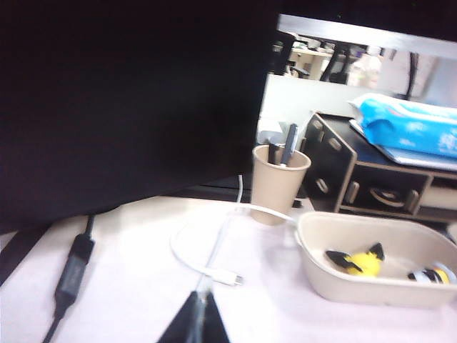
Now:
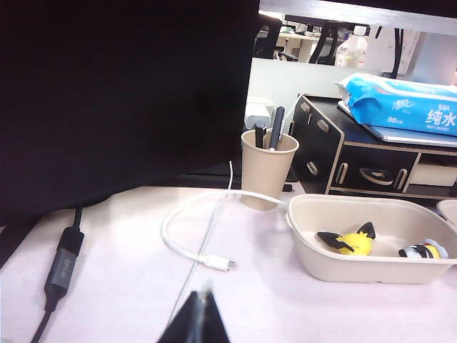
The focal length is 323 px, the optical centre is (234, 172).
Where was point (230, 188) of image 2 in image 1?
[240, 201]
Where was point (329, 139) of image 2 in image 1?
[341, 158]
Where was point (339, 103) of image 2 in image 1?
[351, 123]
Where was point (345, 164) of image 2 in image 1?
[356, 184]
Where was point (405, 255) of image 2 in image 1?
[414, 278]
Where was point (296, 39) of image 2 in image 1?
[309, 55]
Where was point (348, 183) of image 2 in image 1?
[358, 202]
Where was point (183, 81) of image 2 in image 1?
[200, 96]
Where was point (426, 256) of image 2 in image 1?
[435, 281]
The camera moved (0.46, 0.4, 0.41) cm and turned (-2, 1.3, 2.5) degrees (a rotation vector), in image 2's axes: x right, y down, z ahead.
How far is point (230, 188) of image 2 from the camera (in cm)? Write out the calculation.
Match in image 1: (240, 201)
Lens distortion: small
Without the rotation = (240, 201) rotated by (2, -1.3, -2.5) degrees = (234, 190)
Parallax in x = 234 - 230 = 4 px, too small to triangulate
Depth by eye ≈ 48.8 cm
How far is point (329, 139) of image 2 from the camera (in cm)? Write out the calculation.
Match in image 1: (341, 158)
Lens distortion: small
Without the rotation = (341, 158) rotated by (2, -1.3, -2.5) degrees = (332, 142)
Parallax in x = 332 - 329 = 3 px, too small to triangulate
Depth by eye ≈ 42.5 cm
